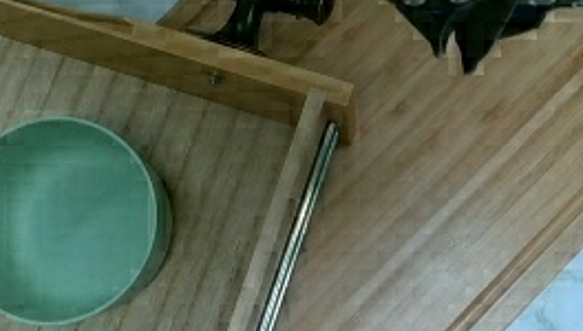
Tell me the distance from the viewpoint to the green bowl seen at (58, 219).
16.6 inches or so.
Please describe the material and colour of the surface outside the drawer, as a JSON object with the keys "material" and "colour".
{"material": "wood", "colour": "light brown"}
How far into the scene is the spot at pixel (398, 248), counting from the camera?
Estimated at 16.2 inches.
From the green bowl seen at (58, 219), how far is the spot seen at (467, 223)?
It's about 9.8 inches.
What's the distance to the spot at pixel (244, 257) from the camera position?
Maybe 16.1 inches.
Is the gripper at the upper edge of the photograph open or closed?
It appears open.
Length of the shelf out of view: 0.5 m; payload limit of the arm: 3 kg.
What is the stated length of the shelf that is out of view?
The stated length of the shelf is 0.5 m.
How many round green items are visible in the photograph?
There is one round green item visible.
